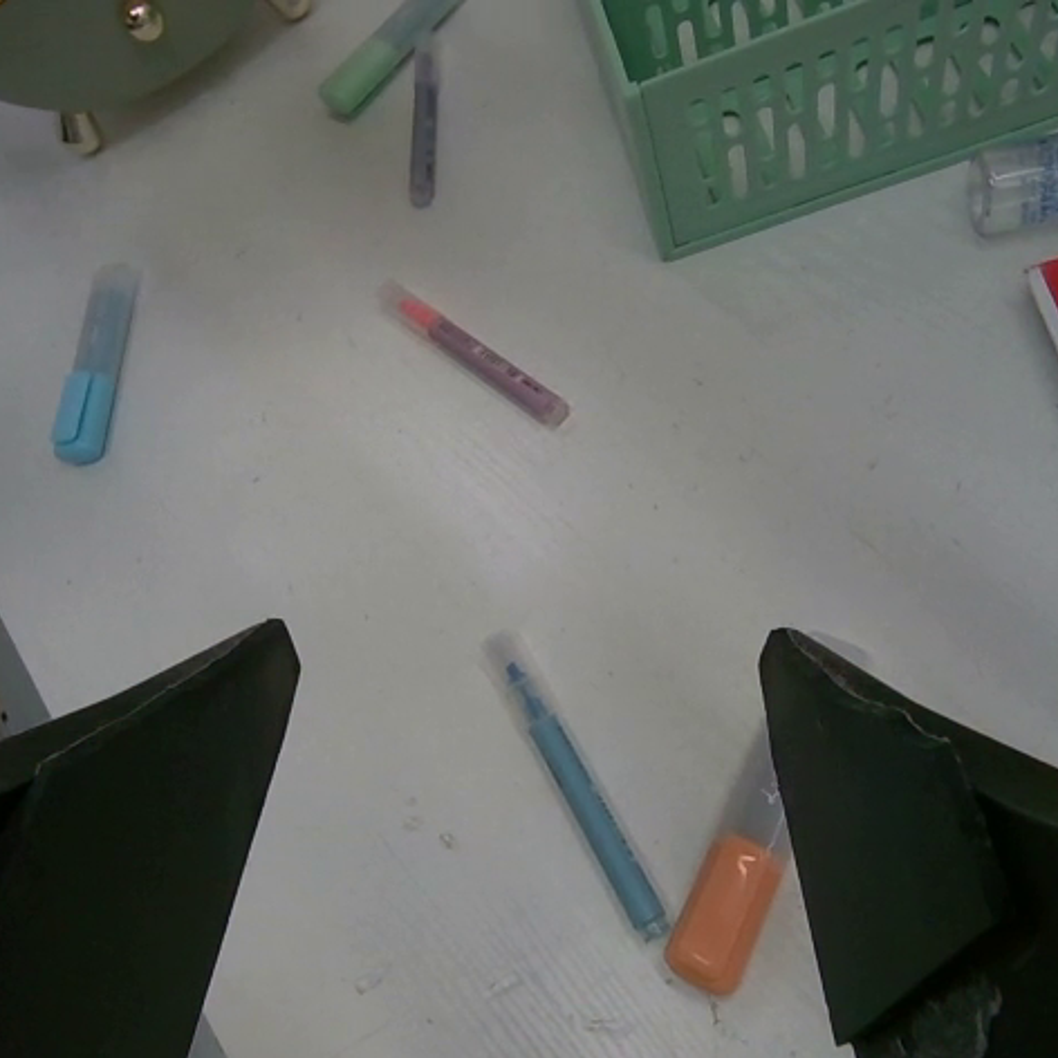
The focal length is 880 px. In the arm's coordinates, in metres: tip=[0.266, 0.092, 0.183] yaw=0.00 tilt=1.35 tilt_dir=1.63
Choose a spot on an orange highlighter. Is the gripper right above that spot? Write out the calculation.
Orange highlighter: pixel (720, 929)
Spot straight below the gripper: (666, 811)
Error right in the image ≈ 0.017 m
Error up in the image ≈ -0.037 m
Image right, in the arm's axes = (cos(yaw), sin(yaw)) = (cos(0.00), sin(0.00)) = (1.000, 0.000)
Image up, in the arm's axes = (-sin(yaw), cos(yaw)) = (0.000, 1.000)
Move = error right · image right + error up · image up = 0.017 · (1.000, 0.000) + (-0.037) · (0.000, 1.000) = (0.017, -0.037) m
New position = tip + move = (0.266, 0.092) + (0.017, -0.037) = (0.283, 0.055) m
Length of the move = √(0.017² + (-0.037)²) = 0.041 m
Lined up (within 0.02 m)? 0.041 ≥ 0.02, so no
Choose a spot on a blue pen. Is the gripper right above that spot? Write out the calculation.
Blue pen: pixel (579, 790)
Spot straight below the gripper: (666, 811)
Error right in the image ≈ -0.028 m
Error up in the image ≈ 0.007 m
Image right, in the arm's axes = (cos(yaw), sin(yaw)) = (cos(0.00), sin(0.00)) = (1.000, 0.000)
Image up, in the arm's axes = (-sin(yaw), cos(yaw)) = (0.000, 1.000)
Move = error right · image right + error up · image up = -0.028 · (1.000, 0.000) + 0.007 · (0.000, 1.000) = (-0.028, 0.007) m
New position = tip + move = (0.266, 0.092) + (-0.028, 0.007) = (0.238, 0.099) m
Length of the move = √((-0.028)² + 0.007²) = 0.029 m
Lined up (within 0.02 m)? 0.029 ≥ 0.02, so no
